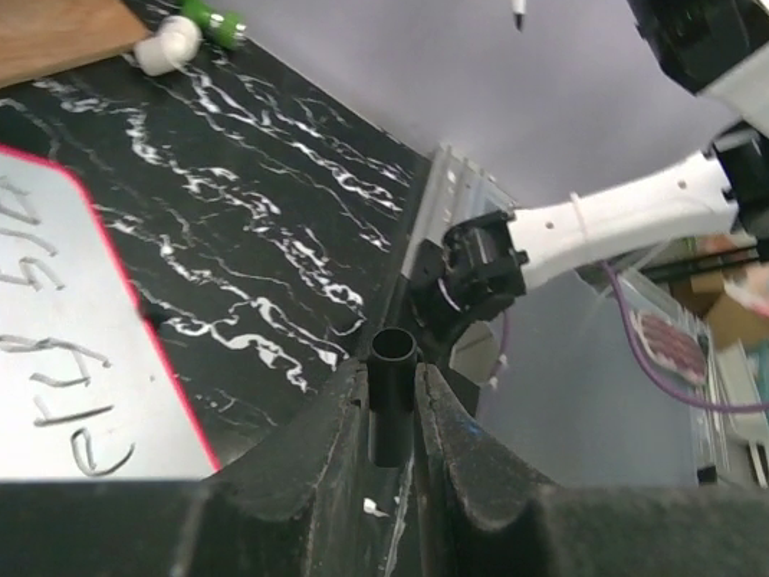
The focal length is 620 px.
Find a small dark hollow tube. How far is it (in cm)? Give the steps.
Position in the image: (394, 348)
Opposite edges: (391, 328), (391, 466)
Apparent size = 466 - 328 = 138 px
Actual size ≈ 3.0 cm
Depth = focal length * actual size / apparent size = 620 * 3.0 / 138 = 13.5 cm
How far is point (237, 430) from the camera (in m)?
0.503
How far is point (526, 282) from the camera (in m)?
0.593
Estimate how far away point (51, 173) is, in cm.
46.6
